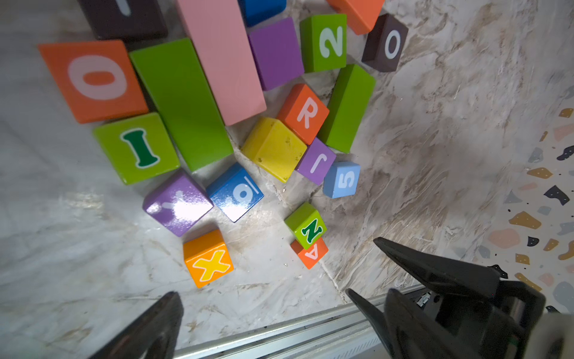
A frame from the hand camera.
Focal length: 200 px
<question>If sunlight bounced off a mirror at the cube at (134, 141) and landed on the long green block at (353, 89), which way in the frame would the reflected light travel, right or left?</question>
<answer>right</answer>
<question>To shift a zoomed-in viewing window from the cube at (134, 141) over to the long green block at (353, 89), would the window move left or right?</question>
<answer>right</answer>
